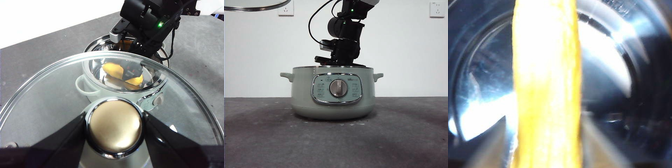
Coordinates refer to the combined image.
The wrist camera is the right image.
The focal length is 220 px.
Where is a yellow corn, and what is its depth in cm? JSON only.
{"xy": [546, 69], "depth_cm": 10.5}
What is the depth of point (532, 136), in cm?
10.4
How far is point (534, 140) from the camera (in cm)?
10.4
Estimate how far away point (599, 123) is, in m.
0.122
